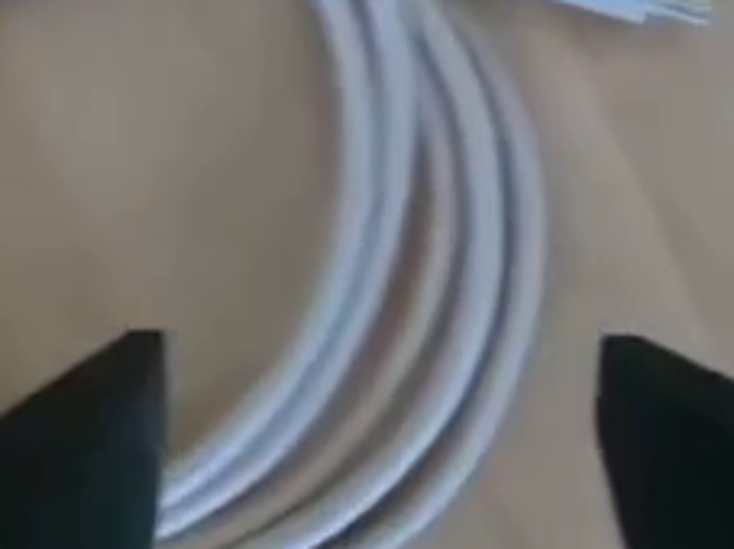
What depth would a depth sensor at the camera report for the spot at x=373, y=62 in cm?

18.9 centimeters

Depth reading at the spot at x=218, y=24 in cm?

18.7 centimeters

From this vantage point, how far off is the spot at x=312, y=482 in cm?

19.8 centimeters

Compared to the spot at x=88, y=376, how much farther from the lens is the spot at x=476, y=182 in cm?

9.9 centimeters

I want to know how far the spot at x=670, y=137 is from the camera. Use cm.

19.2 centimeters

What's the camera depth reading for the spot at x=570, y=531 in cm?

20.1 centimeters

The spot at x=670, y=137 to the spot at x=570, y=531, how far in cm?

7.5 centimeters

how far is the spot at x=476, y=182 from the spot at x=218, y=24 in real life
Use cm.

5.5 centimeters

